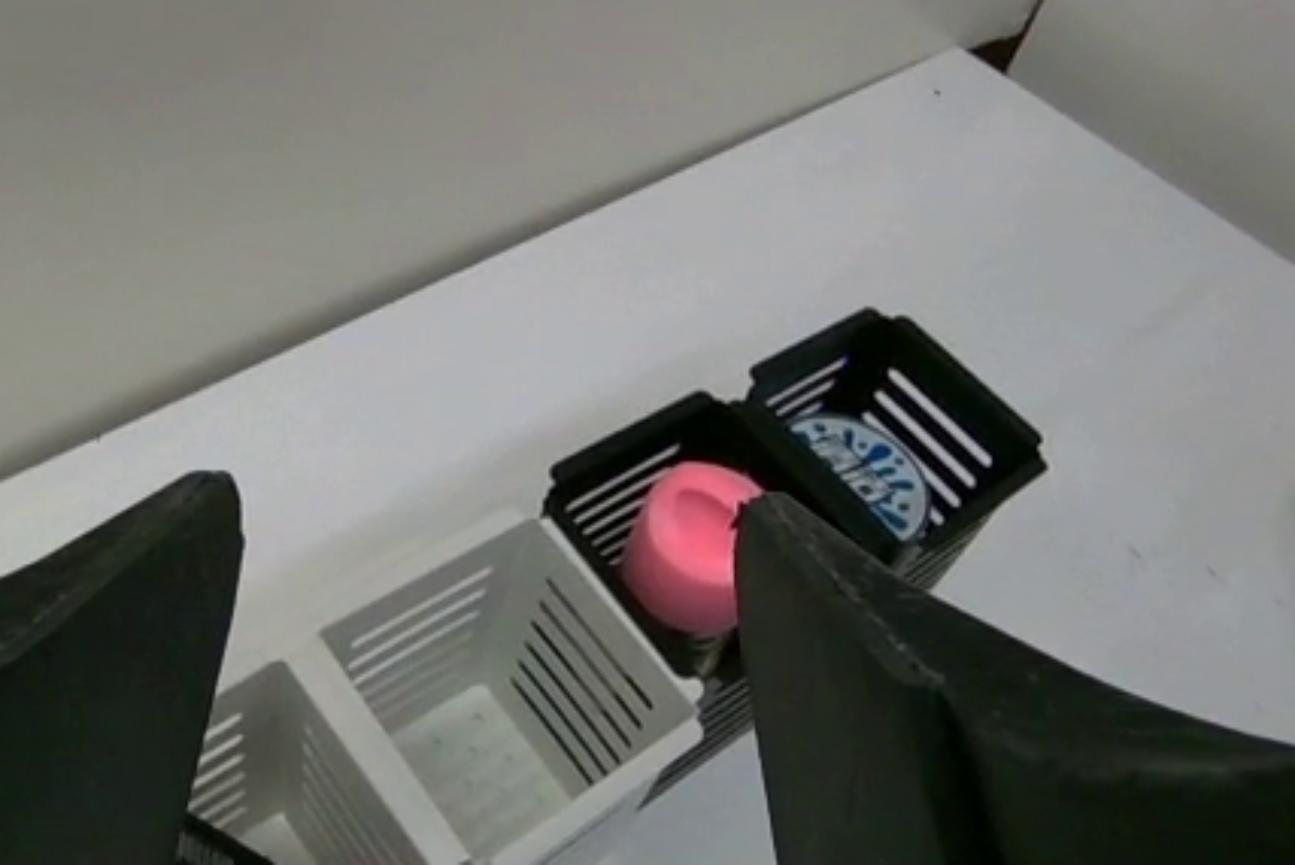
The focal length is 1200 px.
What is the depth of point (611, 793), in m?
0.299
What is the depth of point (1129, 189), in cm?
72.5
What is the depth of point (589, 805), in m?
0.296
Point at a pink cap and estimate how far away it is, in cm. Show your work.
Pixel: (680, 566)
Endpoints: (673, 625), (702, 467)
Apparent span = sqrt((702 - 673)^2 + (625 - 467)^2) = 161 px
True span: about 4.6 cm
Depth = focal length * true span / apparent span = 1200 * 4.6 / 161 = 34.3 cm
